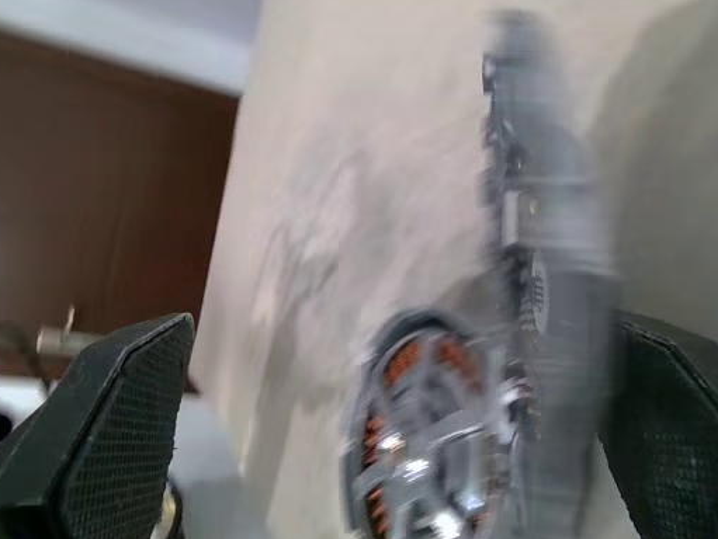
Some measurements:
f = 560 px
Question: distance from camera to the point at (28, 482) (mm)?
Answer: Around 56 mm.

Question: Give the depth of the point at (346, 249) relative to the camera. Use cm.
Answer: Around 33.1 cm.

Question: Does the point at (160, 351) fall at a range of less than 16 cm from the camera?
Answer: Yes.

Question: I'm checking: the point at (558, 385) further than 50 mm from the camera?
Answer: Yes.

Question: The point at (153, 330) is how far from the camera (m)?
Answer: Around 0.088 m.

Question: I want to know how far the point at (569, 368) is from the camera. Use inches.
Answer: Around 3.3 in.

